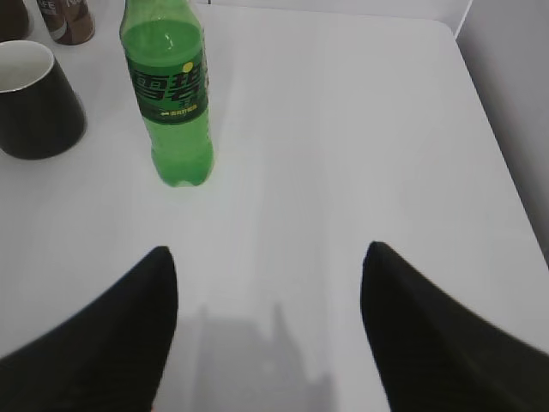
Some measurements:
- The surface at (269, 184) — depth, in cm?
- approx. 42.5 centimeters
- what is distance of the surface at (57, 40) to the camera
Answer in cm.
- approx. 55.3 centimeters
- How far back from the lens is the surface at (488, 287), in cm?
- approx. 36.4 centimeters
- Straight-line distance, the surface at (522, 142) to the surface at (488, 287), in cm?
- approx. 21.2 centimeters
